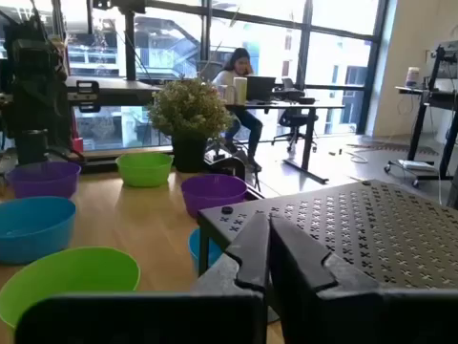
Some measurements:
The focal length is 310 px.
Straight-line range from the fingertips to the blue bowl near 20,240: 0.375m.
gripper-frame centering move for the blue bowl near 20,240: Left: 0.272m, down: 0.146m.
